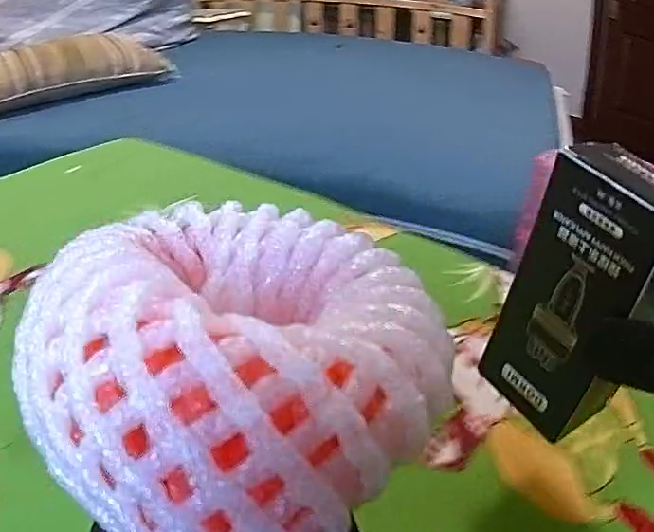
How far away from the viewer does the surface at (144,182) sit? Answer in inches. Answer in JSON.
Answer:
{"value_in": 16.1}
which one is more distant the surface at (265,348) or the surface at (197,289)
Answer in JSON.
Answer:
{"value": "surface at (197,289)"}
How far from the camera would you say the surface at (292,19) is? Answer in inches. Answer in JSON.
Answer:
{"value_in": 127.1}
Please estimate how far the surface at (265,348) lies from the surface at (424,504). Answer in inches. Answer in JSON.
Answer:
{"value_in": 5.2}
Tell me the distance from the viewpoint to the surface at (198,94). Answer in inches. Answer in JSON.
Answer:
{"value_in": 48.3}
What distance separates the surface at (197,289) from the surface at (523,316)? Answer in inches. Answer in JSON.
Answer:
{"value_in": 4.2}
What depth does the camera see the surface at (424,504) at? Answer in inches. Answer in JSON.
Answer:
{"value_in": 7.2}
How much is the distance from the surface at (198,94) to the surface at (144,182)? Answer in inches. Answer in JSON.
Answer:
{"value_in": 35.0}
